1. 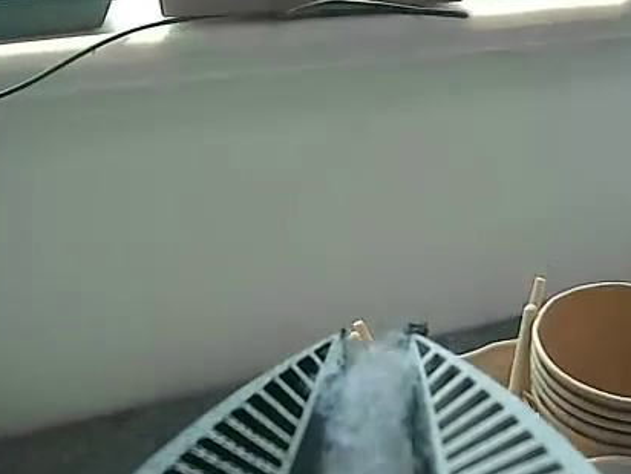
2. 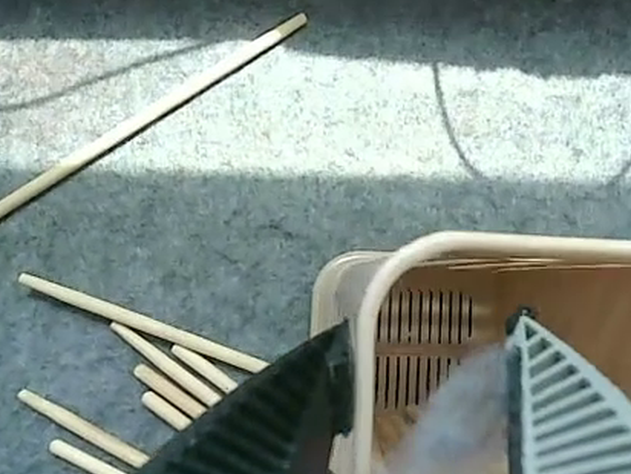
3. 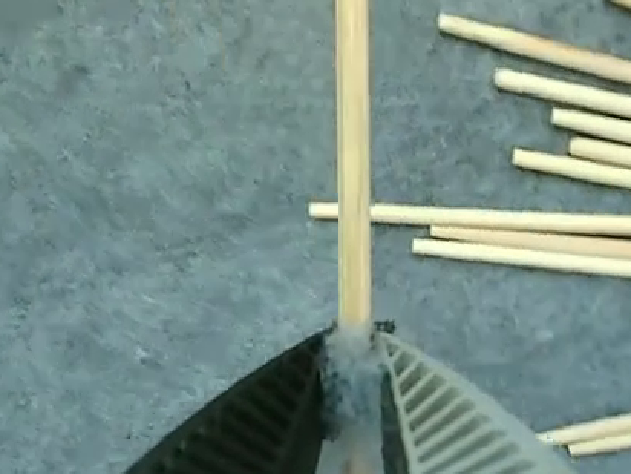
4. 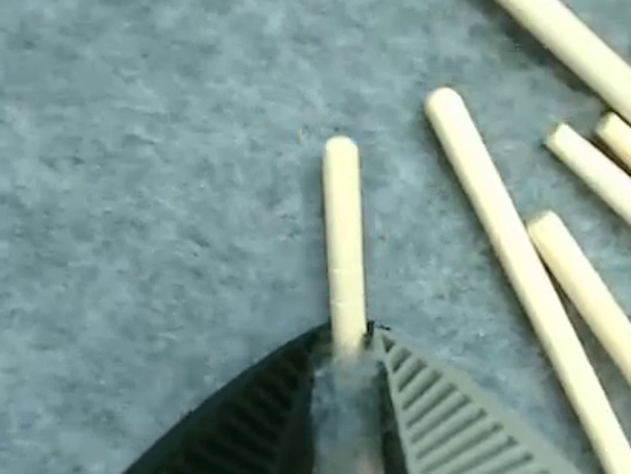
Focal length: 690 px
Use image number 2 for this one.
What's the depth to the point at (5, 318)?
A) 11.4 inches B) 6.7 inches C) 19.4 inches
A) 11.4 inches
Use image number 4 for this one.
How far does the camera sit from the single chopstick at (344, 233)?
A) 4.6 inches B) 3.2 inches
A) 4.6 inches
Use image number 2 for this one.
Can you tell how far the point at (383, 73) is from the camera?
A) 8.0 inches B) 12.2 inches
B) 12.2 inches
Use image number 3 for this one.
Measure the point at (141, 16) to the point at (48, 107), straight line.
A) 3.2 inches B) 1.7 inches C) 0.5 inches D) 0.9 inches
B) 1.7 inches
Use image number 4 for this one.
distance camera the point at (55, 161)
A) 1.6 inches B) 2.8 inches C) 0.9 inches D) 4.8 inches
D) 4.8 inches
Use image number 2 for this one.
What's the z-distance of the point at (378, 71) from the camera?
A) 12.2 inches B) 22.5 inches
A) 12.2 inches
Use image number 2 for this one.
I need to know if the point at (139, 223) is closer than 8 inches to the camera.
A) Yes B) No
B) No
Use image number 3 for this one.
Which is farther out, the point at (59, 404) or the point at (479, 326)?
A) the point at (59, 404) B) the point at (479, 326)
A) the point at (59, 404)
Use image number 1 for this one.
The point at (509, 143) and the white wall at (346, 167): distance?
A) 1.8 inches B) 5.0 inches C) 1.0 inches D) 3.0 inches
B) 5.0 inches
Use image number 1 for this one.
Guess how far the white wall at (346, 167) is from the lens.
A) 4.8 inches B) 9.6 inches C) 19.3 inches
C) 19.3 inches
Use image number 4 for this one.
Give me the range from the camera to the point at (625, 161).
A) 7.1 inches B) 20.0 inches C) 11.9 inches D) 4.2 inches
D) 4.2 inches
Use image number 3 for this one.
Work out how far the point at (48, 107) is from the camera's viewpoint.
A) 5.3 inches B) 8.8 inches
B) 8.8 inches
